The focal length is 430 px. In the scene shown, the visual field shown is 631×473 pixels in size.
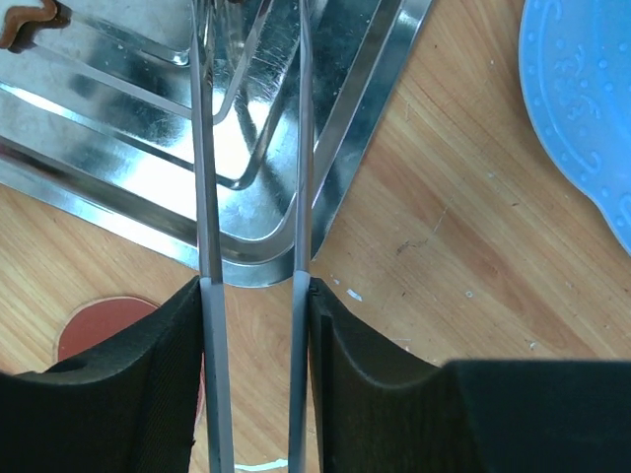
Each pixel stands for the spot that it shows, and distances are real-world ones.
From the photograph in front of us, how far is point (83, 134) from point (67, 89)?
0.074 feet

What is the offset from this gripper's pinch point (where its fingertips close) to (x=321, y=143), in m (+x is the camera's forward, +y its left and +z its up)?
(0.048, -0.023, 0.061)

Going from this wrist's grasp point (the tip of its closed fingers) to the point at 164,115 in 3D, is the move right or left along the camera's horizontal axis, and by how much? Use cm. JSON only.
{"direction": "left", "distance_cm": 5.2}

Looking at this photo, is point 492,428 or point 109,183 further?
point 109,183

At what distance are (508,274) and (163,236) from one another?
164 millimetres

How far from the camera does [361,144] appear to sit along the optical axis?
18.8 cm

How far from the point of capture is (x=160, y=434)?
7.9 centimetres

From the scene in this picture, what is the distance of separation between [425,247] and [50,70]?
0.653 feet

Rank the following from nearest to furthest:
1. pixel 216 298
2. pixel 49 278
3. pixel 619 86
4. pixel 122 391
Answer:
pixel 122 391 → pixel 216 298 → pixel 619 86 → pixel 49 278

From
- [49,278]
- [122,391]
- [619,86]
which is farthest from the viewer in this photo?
[49,278]

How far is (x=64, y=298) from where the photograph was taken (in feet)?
0.69

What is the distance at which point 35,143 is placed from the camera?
0.20m

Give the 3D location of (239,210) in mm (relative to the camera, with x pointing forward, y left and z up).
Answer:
(202, 37, 13)

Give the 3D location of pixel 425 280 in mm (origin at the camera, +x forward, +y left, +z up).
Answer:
(208, -52, -21)

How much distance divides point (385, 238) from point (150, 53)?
5.54 inches

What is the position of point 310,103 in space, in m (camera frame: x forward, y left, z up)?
(0.192, 0.003, 0.060)

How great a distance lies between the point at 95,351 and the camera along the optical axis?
8.1cm

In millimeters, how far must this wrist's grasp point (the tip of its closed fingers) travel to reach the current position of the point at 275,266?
52

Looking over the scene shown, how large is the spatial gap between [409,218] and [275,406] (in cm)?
11.8

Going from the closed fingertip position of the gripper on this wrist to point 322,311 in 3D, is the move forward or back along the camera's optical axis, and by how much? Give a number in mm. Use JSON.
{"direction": "back", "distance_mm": 40}

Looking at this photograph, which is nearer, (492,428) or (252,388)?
(492,428)

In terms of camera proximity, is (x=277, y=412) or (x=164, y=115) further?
(x=277, y=412)

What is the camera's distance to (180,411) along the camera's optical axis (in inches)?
3.81

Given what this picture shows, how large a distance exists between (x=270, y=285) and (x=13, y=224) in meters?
0.14

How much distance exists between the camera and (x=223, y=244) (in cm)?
20.1

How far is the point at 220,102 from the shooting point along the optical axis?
0.20 metres

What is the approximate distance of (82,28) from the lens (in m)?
0.19
